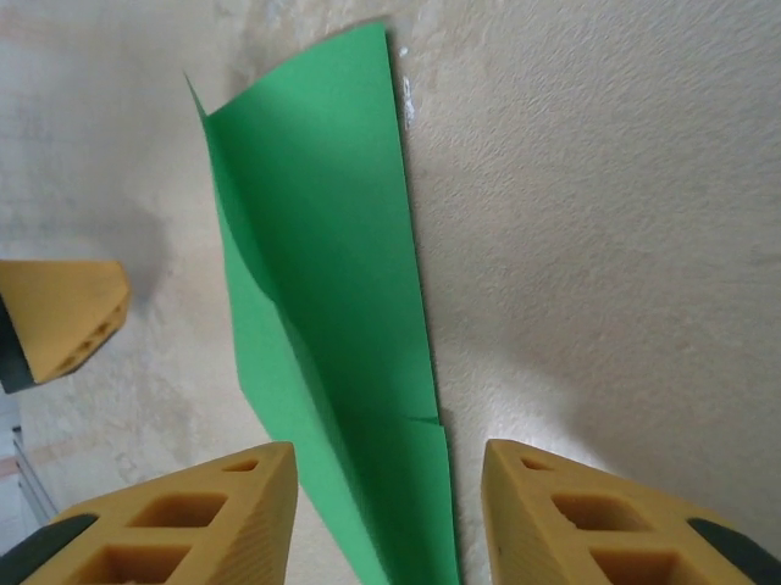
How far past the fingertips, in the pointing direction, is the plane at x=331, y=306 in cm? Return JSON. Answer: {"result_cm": 5.6}
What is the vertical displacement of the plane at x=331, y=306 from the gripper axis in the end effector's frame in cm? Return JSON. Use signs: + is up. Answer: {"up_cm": 0.4}
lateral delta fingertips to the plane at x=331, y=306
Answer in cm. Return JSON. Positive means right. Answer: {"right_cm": -1.8}
